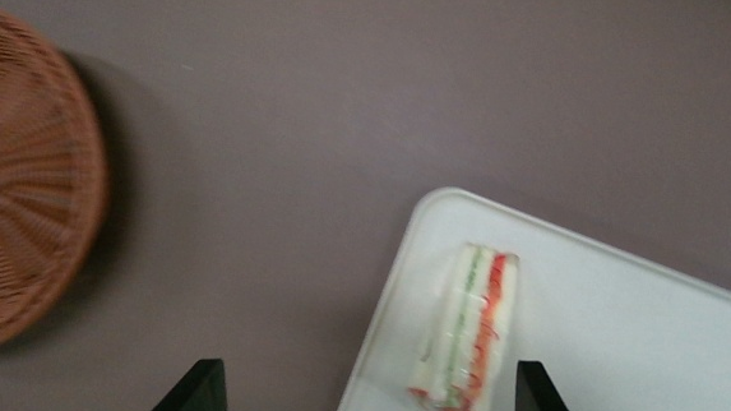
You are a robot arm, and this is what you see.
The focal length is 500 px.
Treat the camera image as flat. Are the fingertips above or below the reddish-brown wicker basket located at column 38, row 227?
below
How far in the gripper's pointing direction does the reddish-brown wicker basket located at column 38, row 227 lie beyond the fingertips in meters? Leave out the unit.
0.269
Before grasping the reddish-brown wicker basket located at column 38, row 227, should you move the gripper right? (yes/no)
no
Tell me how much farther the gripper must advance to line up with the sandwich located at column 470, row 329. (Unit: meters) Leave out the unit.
0.191
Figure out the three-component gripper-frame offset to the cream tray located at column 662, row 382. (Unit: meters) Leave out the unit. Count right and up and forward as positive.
0.226, -0.136, 0.233
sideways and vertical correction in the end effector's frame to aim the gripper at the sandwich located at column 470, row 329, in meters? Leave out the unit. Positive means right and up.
0.056, -0.070
